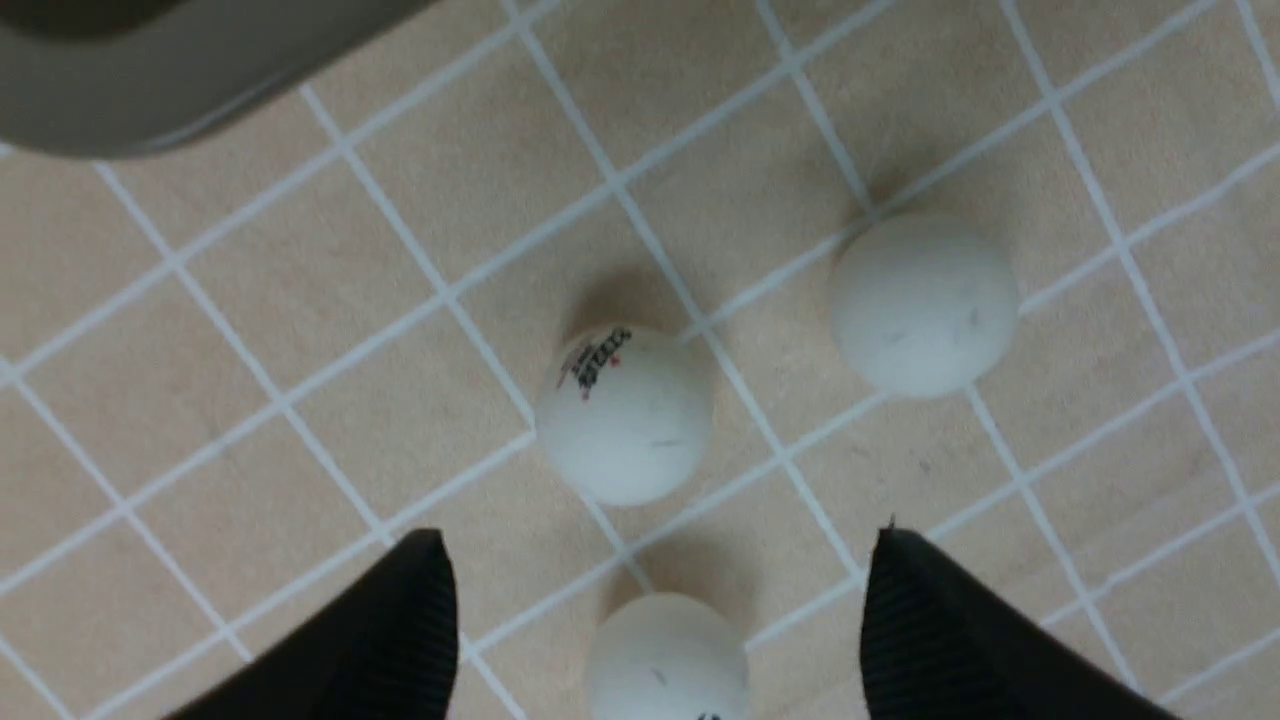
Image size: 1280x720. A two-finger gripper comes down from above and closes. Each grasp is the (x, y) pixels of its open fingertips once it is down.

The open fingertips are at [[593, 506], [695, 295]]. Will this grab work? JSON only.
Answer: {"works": true}

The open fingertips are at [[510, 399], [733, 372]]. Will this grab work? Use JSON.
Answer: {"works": true}

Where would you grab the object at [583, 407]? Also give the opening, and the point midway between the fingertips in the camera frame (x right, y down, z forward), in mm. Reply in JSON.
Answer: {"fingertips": [[492, 406], [752, 378]], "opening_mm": 61, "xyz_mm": [-5, 5, 212]}

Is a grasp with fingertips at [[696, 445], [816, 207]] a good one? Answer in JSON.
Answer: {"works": false, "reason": "slips"}

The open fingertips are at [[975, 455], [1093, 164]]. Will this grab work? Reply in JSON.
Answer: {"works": false, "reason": "slips"}

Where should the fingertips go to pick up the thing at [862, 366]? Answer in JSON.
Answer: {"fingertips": [[840, 413], [963, 170]]}

